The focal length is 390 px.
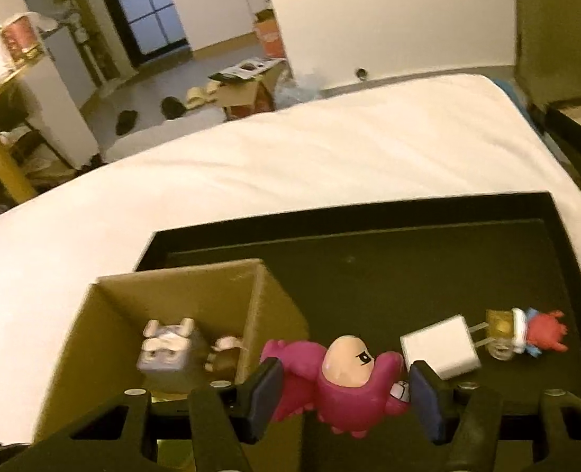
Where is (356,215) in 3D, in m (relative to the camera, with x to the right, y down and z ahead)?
(0.059, -0.019, 0.354)

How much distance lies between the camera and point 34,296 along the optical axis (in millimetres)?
477

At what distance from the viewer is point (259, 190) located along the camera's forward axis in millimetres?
463

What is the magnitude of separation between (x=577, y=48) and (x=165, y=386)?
2.438ft

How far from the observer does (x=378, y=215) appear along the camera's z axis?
13.78 inches

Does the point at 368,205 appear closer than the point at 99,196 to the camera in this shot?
Yes

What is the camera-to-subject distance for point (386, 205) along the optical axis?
0.34 metres

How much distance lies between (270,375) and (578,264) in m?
0.25

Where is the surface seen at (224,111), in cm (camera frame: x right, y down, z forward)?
(-28.6, -51.9, 159.5)

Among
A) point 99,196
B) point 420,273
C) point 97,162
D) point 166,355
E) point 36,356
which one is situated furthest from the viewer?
point 97,162

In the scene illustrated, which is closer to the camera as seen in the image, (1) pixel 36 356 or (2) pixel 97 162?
(1) pixel 36 356

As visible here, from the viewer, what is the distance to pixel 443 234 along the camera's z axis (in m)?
0.33

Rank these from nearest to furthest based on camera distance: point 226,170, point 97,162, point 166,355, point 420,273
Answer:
point 166,355 < point 420,273 < point 226,170 < point 97,162

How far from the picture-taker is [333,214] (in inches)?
14.15

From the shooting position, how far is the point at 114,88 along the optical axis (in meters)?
2.77

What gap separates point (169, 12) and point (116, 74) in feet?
2.13

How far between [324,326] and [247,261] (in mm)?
101

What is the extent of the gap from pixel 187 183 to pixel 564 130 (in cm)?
50.1

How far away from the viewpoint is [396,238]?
348mm

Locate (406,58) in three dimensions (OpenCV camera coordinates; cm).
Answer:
(42.3, -69.5, 137.7)

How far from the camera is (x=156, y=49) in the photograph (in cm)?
291.5

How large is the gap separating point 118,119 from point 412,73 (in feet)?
5.02

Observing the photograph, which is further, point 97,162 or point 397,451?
point 97,162
